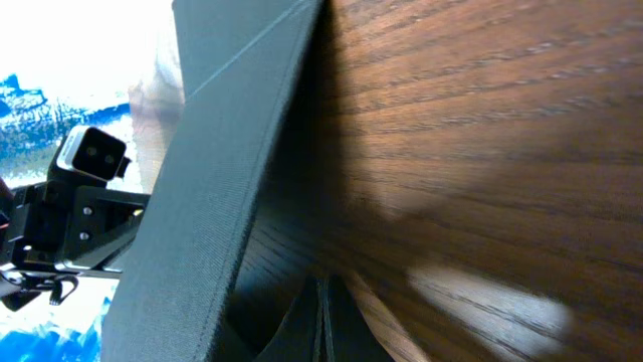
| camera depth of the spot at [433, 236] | 7.5 centimetres |
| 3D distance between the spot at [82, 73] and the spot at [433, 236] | 93.2 centimetres |
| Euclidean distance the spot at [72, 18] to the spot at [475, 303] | 96.8 centimetres |
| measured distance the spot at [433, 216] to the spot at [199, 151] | 12.3 centimetres |
